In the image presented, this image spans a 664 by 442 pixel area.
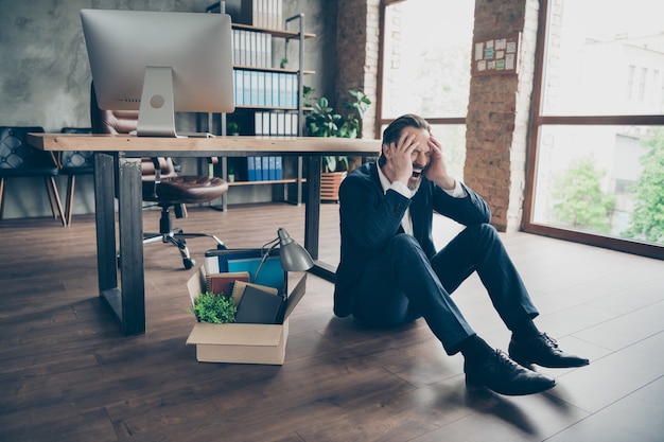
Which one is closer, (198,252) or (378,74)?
(198,252)

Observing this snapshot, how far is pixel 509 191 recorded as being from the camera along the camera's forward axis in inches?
170

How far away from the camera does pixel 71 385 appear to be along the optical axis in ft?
5.45

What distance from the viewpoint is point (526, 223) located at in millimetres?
4430

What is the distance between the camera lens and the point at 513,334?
1.81m

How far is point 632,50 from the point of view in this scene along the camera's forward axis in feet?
12.6

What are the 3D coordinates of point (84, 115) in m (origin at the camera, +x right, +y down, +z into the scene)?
(-2.17, -0.93, 4.75)

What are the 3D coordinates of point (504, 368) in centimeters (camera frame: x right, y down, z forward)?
(51, 43, 160)

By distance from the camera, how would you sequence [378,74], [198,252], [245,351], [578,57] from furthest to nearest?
[378,74], [578,57], [198,252], [245,351]

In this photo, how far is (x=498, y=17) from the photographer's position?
429 cm

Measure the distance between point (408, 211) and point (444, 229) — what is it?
2531mm

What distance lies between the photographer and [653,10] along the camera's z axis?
12.1ft

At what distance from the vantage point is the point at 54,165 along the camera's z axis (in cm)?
425

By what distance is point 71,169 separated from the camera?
13.9 feet

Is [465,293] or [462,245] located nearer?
[462,245]

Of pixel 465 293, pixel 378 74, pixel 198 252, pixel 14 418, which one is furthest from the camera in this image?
pixel 378 74

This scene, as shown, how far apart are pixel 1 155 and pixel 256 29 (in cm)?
245

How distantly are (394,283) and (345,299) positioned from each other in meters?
0.28

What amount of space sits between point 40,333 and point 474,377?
161 centimetres

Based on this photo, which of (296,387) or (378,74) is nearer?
(296,387)

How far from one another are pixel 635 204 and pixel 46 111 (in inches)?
184

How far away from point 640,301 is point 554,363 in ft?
4.03

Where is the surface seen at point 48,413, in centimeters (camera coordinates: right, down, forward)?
(-78, 53, 149)
